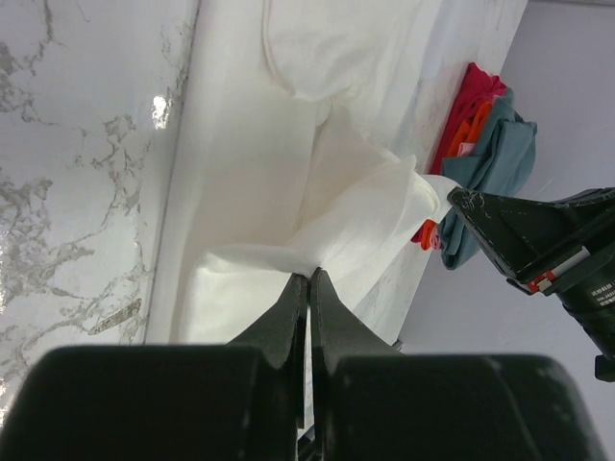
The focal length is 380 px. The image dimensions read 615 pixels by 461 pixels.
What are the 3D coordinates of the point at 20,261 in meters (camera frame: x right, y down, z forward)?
(-0.105, 0.011, 0.133)

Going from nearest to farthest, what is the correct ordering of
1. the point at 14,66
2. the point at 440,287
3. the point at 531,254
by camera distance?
the point at 14,66, the point at 531,254, the point at 440,287

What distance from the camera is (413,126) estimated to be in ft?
1.298

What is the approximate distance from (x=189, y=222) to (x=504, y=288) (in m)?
0.700

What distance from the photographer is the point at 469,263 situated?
0.755 m

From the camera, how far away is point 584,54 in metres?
0.614

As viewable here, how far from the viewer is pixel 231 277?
0.709 ft

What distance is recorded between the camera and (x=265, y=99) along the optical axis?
20.2cm

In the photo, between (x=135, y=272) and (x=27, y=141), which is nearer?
(x=27, y=141)

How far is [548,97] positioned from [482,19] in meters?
0.293

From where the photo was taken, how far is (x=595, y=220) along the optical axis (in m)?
0.273

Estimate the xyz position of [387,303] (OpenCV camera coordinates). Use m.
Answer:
(0.121, 0.118, 0.612)

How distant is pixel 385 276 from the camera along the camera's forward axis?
534 mm

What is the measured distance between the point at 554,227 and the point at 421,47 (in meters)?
0.191

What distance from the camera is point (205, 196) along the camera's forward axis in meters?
0.194

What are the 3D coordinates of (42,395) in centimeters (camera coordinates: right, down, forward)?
(-2.3, 1.4, 3.1)

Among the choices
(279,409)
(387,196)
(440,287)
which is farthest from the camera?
(440,287)

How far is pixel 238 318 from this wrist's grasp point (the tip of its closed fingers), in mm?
107

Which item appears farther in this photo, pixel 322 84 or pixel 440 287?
pixel 440 287

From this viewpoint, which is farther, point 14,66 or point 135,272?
point 135,272

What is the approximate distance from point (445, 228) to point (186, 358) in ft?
1.643

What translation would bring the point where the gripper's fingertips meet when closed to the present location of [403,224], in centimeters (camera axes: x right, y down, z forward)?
(4.8, -2.3, 4.6)

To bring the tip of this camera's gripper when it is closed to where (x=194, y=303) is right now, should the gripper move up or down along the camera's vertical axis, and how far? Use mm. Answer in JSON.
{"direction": "down", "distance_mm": 21}

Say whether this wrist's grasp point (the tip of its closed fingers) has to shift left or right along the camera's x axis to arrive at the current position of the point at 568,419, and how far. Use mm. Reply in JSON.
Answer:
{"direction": "right", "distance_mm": 22}

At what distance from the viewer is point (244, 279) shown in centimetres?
22.4

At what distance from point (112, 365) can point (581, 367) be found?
842mm
